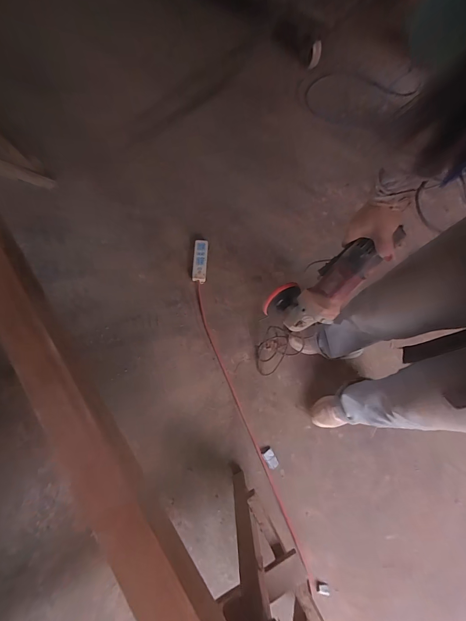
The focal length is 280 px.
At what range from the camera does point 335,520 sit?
0.982 m

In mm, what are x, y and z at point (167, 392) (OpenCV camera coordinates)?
(-241, 293, 999)

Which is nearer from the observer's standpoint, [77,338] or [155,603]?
[155,603]

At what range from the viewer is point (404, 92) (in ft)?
5.086

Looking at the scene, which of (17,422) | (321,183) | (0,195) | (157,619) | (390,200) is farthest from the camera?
(321,183)

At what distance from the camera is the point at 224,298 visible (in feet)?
3.830

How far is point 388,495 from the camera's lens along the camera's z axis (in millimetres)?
1020

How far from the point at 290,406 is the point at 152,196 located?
1.109m

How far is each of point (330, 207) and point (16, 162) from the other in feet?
4.294

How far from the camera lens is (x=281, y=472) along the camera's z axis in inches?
39.28

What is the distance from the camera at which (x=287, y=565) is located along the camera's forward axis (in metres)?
0.767

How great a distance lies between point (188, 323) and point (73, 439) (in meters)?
0.780

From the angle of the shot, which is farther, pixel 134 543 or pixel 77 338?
pixel 77 338

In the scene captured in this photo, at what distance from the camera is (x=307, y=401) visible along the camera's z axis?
1070 millimetres

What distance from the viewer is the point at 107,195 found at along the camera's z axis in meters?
1.226

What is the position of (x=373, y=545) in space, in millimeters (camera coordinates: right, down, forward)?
(455, 776, 975)

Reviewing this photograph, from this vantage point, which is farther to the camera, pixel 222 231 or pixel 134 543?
pixel 222 231

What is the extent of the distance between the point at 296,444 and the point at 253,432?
155 millimetres

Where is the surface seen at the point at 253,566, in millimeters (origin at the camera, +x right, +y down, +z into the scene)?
(42, 578, 647)

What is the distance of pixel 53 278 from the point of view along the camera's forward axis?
108.5 centimetres

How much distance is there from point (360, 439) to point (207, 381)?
1.908ft

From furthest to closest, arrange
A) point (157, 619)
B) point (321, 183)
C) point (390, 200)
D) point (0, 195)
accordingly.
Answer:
point (321, 183) > point (0, 195) > point (390, 200) > point (157, 619)

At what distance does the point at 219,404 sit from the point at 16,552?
775 mm
